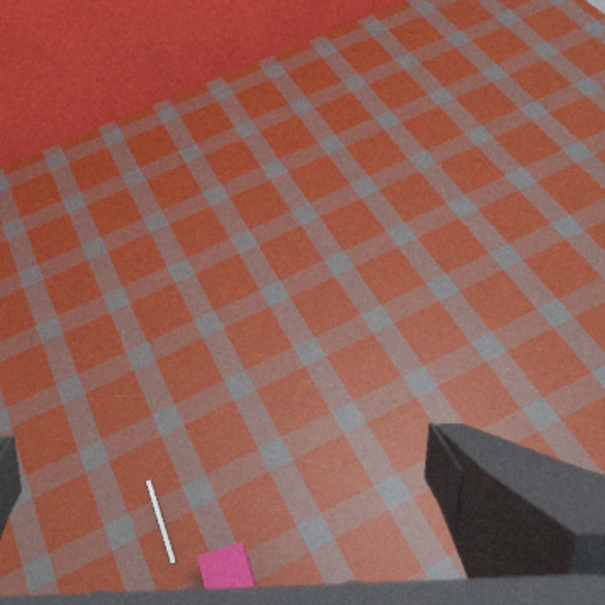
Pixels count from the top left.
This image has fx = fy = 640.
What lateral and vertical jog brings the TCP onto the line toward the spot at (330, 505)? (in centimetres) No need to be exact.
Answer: right by 7 / down by 16
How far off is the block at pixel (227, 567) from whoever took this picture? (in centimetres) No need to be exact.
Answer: 36
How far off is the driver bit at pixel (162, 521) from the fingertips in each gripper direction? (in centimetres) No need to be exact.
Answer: left by 4 / down by 17 / forward by 20
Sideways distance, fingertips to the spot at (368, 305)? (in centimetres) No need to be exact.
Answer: right by 11
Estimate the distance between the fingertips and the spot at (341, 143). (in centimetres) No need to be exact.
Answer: 43
